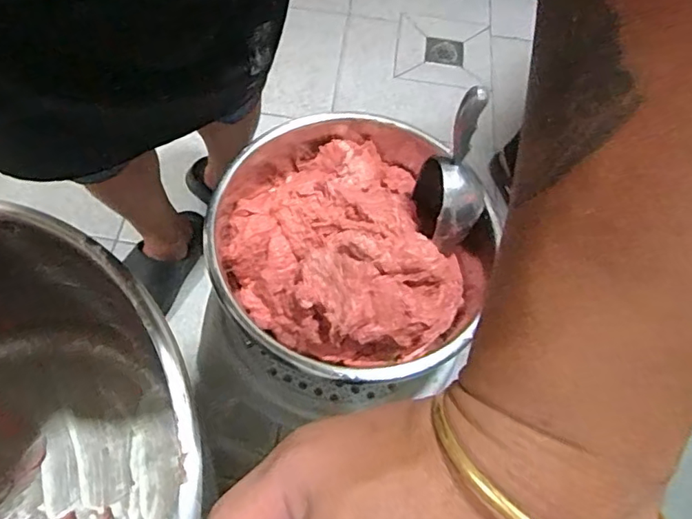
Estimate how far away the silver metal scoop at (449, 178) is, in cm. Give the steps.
Edge pixels: (465, 92), (460, 242)
Real size: about 13.3 cm
Apparent size = sqrt((465 - 460)^2 + (242 - 92)^2) = 150 px
Focal length: about 530 px
Depth = focal length * real size / apparent size = 530 * 13.3 / 150 = 47.0 cm
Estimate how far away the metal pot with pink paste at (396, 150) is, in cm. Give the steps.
Edge pixels: (340, 113), (340, 412)
Real size: about 30.0 cm
Apparent size = 412 - 113 = 299 px
Depth = focal length * real size / apparent size = 530 * 30.0 / 299 = 53.2 cm
